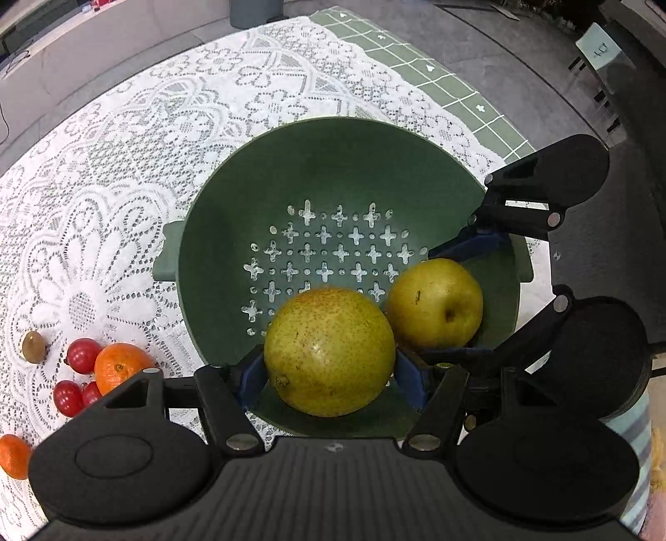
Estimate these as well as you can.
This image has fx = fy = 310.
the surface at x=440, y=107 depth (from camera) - 33.1 cm
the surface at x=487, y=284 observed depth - 18.7 cm
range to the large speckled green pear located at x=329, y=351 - 11.9 cm
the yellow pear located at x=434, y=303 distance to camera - 16.5 cm
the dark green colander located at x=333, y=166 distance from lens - 21.9 cm
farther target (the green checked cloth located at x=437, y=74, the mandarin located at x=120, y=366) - the green checked cloth
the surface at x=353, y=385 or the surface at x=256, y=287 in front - the surface at x=353, y=385
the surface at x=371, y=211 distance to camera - 25.6 cm
